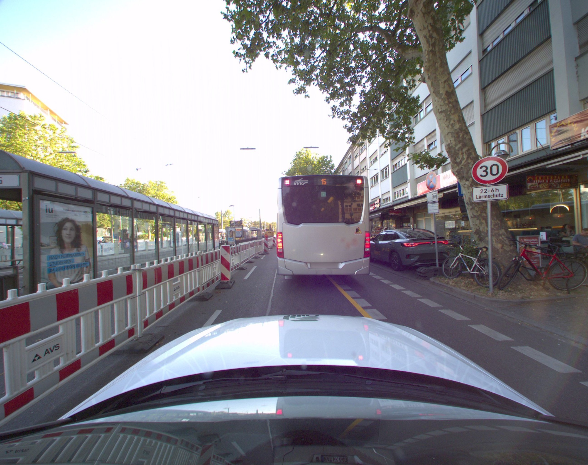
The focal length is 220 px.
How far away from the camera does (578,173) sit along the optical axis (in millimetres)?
7851

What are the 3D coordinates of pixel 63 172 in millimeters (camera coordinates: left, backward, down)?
(5286, -4949, -1298)

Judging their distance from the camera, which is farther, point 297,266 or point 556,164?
point 556,164

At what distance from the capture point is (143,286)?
3.14m

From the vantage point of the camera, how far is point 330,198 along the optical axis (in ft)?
19.1

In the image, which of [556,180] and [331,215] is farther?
[556,180]

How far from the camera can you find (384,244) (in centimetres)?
937

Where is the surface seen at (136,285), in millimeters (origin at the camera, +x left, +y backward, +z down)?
(2201, -2991, 734)

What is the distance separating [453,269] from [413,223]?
1366 cm

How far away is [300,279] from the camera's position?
576 centimetres

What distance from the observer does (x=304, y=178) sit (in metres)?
5.91

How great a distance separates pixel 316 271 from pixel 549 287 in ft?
17.0

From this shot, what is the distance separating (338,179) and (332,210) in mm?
858

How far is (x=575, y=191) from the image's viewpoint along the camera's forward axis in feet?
26.1

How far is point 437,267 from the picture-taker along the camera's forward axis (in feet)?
22.6

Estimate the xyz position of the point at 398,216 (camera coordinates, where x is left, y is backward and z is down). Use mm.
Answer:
(-9900, -21803, -1409)

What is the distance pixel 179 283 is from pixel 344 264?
385 centimetres

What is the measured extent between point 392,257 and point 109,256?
850 cm

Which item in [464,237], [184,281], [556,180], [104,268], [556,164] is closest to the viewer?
[104,268]

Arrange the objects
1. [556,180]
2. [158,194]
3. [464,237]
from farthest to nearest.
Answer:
[158,194], [556,180], [464,237]

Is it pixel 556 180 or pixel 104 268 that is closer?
pixel 104 268

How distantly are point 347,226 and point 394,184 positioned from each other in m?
18.6

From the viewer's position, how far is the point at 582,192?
784 centimetres
